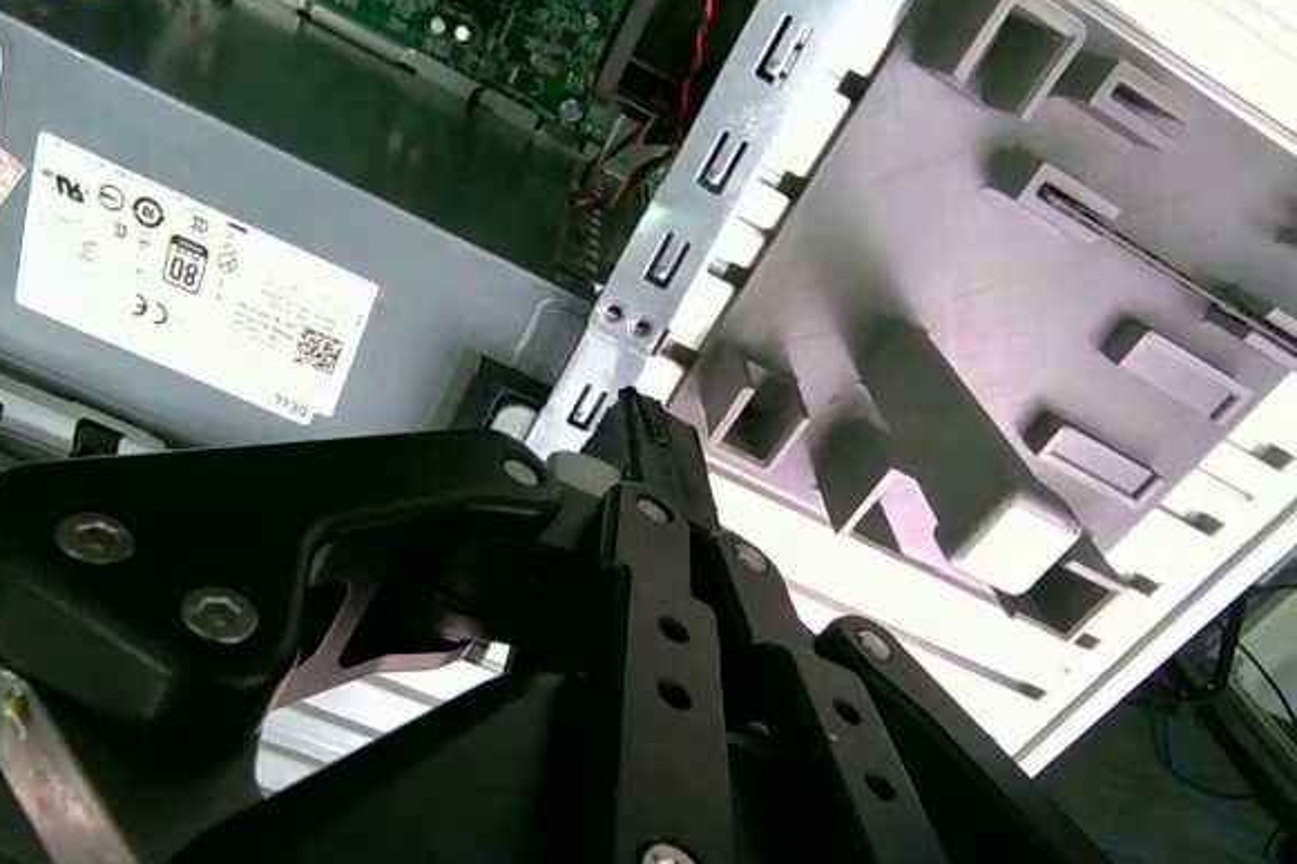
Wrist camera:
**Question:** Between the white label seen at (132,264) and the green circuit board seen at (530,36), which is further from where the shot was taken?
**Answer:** green circuit board

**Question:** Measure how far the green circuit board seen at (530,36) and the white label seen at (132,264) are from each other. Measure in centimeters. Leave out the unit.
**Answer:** 16.6

